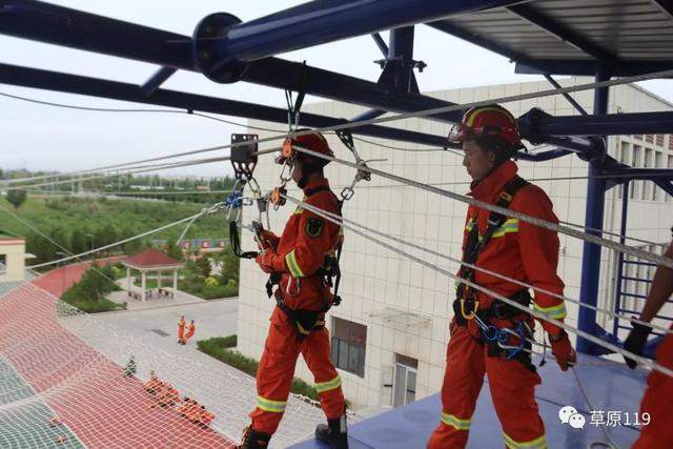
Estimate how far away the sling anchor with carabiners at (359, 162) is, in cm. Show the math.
Endpoints: (343, 129), (348, 200)
Physical size ≈ 33.4 cm
Size in pixels = √((348 − 343)² + (200 − 129)²) = 71 px
Focal length ≈ 520 px
Depth = focal length × physical size ÷ size in pixels = 520 × 33.4 ÷ 71 = 244.6 cm
